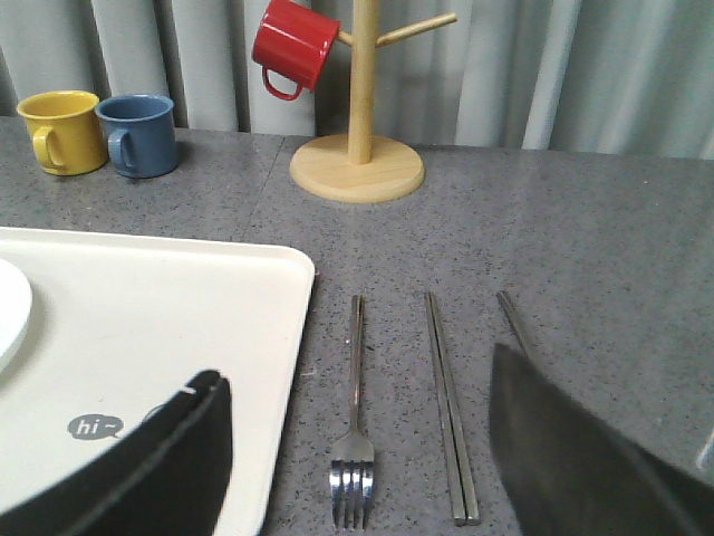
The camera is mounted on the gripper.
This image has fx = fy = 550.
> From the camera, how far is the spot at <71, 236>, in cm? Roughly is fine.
47
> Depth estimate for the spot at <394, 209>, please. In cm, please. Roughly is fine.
55
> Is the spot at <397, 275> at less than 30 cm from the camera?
no
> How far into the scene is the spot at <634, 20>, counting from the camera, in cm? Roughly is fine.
60
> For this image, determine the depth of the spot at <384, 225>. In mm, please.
524
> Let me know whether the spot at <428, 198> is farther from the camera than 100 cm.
no
